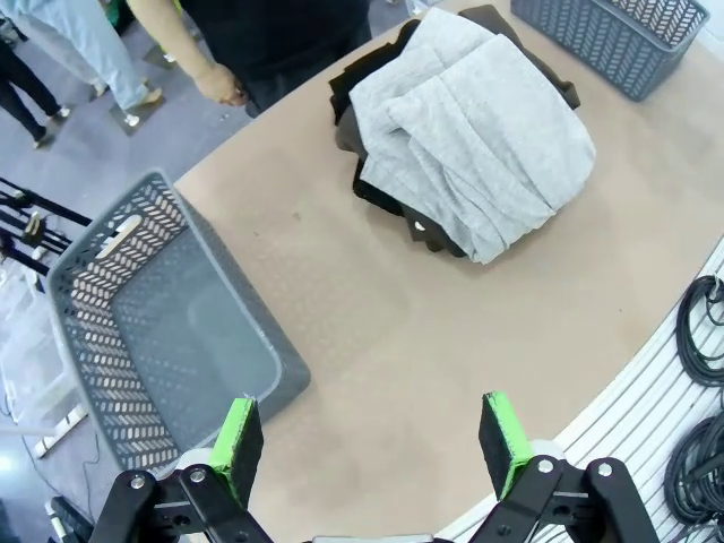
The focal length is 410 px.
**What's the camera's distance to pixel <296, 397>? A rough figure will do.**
about 45 centimeters

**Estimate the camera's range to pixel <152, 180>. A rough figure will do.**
about 44 centimeters

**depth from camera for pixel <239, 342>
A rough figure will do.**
about 48 centimeters

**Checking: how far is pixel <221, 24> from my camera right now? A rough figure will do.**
about 58 centimeters

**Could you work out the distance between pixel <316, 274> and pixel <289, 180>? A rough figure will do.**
about 14 centimeters

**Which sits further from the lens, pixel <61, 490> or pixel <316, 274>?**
pixel <61, 490>

